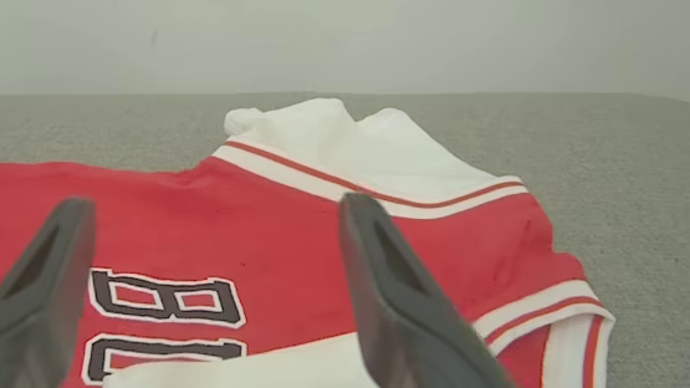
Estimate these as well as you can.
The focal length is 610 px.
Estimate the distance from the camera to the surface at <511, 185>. 309 mm
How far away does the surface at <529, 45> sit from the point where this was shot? 633 mm
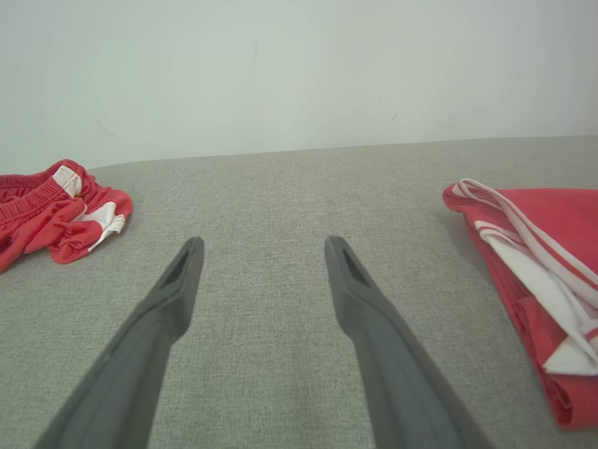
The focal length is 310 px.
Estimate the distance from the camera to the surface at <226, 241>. 265 mm
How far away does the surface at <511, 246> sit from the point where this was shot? 228 mm
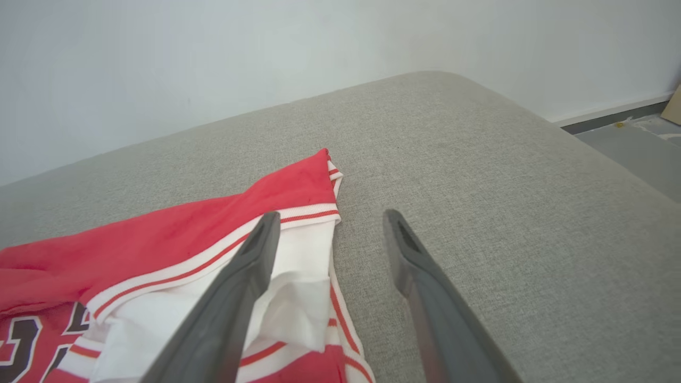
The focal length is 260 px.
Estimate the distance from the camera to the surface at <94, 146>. 536 mm
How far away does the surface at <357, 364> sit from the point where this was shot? 122 mm
